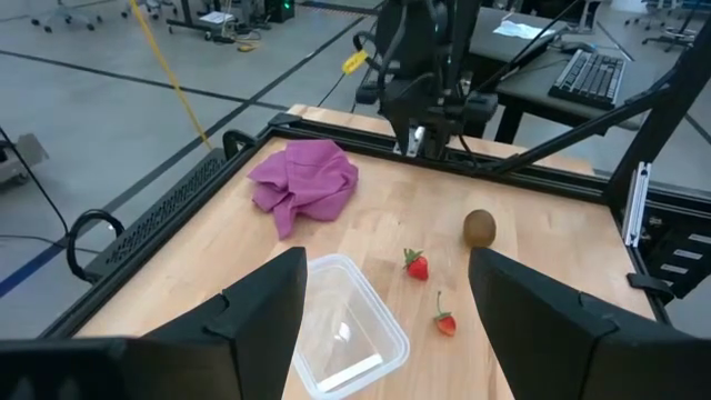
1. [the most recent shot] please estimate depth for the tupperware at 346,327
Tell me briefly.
The tupperware at 346,327 has a depth from the camera of 0.46 m.
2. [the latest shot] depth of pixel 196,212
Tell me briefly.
From where the picture was taken, pixel 196,212 is about 0.61 m away.
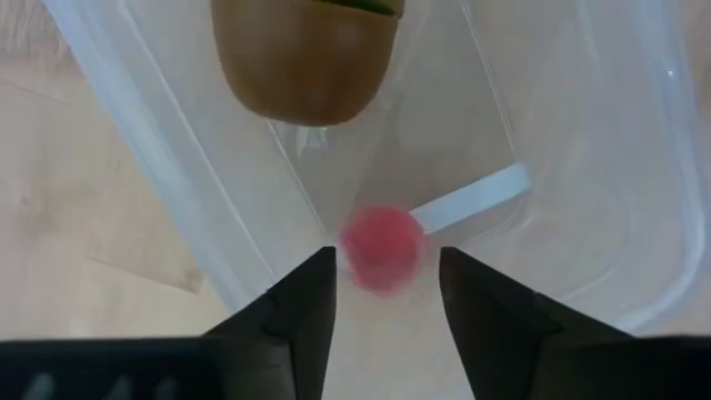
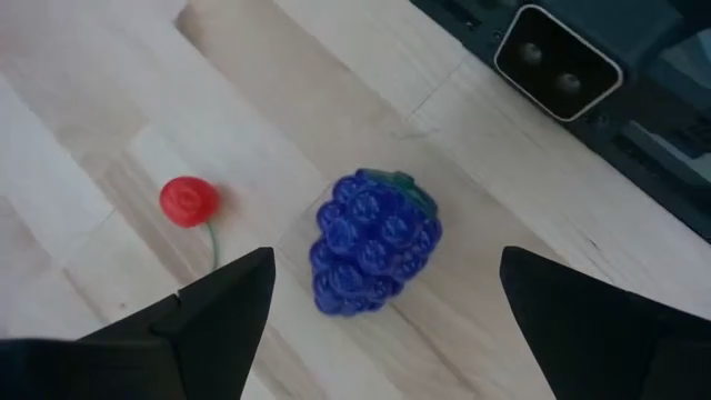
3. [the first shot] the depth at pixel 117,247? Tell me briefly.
Seen from the camera, pixel 117,247 lies at a depth of 0.89 m.
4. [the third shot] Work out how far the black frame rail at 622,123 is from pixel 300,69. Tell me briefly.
distance from the black frame rail at 622,123 to pixel 300,69 is roughly 0.15 m
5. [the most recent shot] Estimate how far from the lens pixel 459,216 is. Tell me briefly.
Looking through the camera, pixel 459,216 is about 0.17 m away.
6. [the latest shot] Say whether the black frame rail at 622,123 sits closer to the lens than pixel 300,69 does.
Yes
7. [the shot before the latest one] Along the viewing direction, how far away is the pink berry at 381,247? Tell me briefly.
The pink berry at 381,247 appears at a camera distance of 0.14 m.
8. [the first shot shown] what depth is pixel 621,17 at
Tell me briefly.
Along the camera's viewing axis, pixel 621,17 is 4.50 m out.
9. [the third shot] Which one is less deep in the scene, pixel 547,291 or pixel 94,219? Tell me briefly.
For pixel 547,291 versus pixel 94,219, closer to the camera is pixel 547,291.
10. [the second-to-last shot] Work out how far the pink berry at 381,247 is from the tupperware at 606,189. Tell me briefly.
The pink berry at 381,247 and the tupperware at 606,189 sit about 0.09 m from each other.
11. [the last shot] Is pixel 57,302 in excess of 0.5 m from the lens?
No
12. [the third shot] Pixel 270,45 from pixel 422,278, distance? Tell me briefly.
The distance of pixel 270,45 from pixel 422,278 is about 0.14 m.
